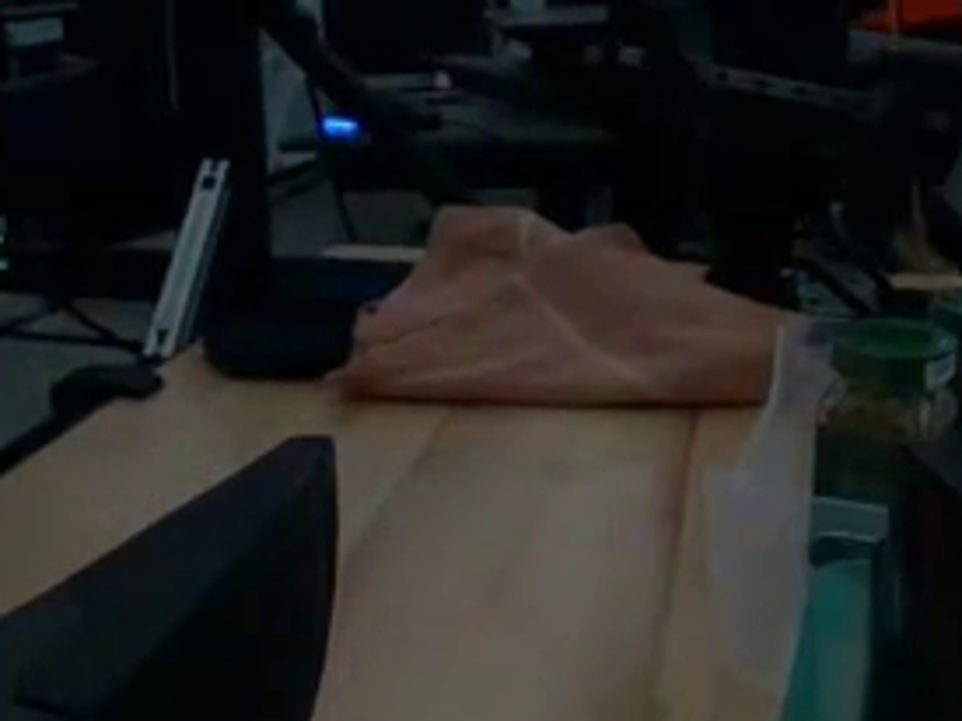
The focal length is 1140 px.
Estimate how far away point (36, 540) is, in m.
0.503
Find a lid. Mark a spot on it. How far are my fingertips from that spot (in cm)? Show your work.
Where the fingertips would meet: pixel (633, 484), depth ≈ 10.9 cm
Lid: pixel (897, 351), depth ≈ 40.8 cm
Ahead = object depth - fingertip depth = 40.8 - 10.9 = 29.9 cm
Right of the fingertips ≈ 12.4 cm
Down from the fingertips ≈ 0.3 cm
Total distance = sqrt(ahead^2 + right^2 + down^2) = sqrt(29.9^2 + 12.4^2 + 0.3^2) = 32.4 cm
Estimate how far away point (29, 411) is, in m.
0.649
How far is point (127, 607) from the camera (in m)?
0.071
